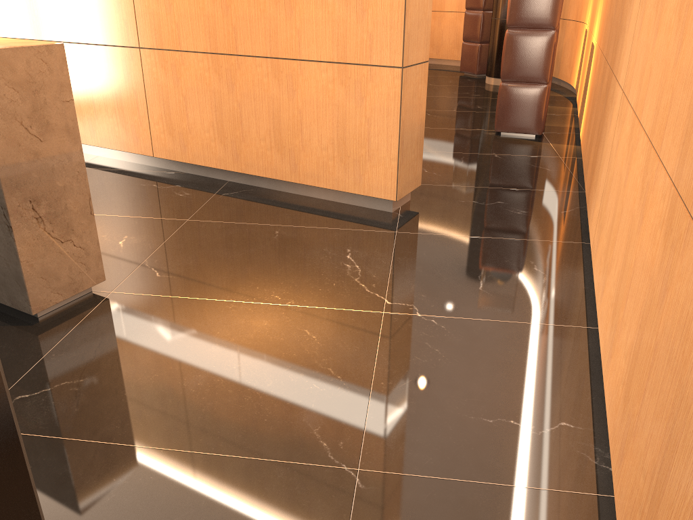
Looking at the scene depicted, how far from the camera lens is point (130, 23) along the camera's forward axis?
4.43m

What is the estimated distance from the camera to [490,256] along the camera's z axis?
3.36m

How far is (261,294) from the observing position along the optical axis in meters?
2.93

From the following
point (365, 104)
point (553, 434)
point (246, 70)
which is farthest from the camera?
point (246, 70)

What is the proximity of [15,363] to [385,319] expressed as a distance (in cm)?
154

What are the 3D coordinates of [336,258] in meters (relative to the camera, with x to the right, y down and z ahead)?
(-0.05, -0.01, 3.32)

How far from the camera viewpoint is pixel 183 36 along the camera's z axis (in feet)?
13.9

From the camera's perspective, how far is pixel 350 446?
1.97m

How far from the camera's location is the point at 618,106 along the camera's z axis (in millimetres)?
2884

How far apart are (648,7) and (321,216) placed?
7.15 ft

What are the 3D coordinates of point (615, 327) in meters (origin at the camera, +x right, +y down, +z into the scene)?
(0.92, 0.23, 2.04)

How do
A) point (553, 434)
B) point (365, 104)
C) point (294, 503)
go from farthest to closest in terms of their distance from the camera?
point (365, 104)
point (553, 434)
point (294, 503)

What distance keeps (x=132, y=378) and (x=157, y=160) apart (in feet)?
9.79

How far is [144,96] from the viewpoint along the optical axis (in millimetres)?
4635

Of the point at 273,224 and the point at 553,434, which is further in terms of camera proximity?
the point at 273,224

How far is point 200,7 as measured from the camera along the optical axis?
161 inches

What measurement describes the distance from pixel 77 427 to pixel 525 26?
5183 millimetres

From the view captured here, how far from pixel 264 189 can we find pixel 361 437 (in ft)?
8.98

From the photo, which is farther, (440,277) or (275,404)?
(440,277)

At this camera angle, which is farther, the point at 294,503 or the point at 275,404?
the point at 275,404

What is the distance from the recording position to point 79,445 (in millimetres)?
1966

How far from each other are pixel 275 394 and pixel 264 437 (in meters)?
0.23

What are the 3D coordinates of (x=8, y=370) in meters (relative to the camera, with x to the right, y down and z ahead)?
(-1.32, 0.43, 2.34)
